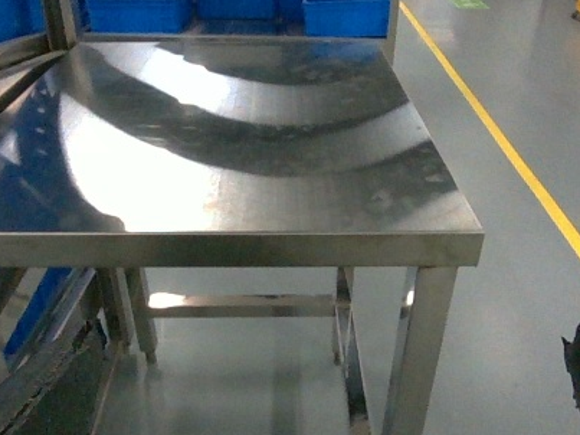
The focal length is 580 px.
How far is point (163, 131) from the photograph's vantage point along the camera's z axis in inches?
27.26

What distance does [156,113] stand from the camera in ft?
2.44

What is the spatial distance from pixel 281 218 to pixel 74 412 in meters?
0.43

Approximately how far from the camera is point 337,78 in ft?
2.85

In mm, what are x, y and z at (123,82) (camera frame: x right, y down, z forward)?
(-246, -199, 842)

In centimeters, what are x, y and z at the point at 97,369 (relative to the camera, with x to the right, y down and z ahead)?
(-3.3, 2.6, 9.8)

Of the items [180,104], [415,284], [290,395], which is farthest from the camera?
[290,395]

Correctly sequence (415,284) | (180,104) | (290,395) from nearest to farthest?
(415,284), (180,104), (290,395)

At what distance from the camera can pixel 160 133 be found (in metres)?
0.69

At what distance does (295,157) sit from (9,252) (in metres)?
0.30

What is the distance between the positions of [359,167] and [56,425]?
21.40 inches

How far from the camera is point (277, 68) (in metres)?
0.91

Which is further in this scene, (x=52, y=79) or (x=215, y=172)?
(x=52, y=79)

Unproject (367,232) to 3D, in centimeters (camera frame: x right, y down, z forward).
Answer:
(6.7, 1.3, 50.1)

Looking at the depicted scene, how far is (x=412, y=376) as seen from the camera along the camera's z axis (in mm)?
611

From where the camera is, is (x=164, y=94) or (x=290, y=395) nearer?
(x=164, y=94)

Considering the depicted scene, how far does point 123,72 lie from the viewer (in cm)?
88.1

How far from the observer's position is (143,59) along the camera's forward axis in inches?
37.06

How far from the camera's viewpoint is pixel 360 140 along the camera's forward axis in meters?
0.67

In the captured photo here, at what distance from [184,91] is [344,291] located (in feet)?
2.13

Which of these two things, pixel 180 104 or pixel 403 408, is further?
pixel 180 104

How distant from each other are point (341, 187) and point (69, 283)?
905mm

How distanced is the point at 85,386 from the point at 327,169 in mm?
525
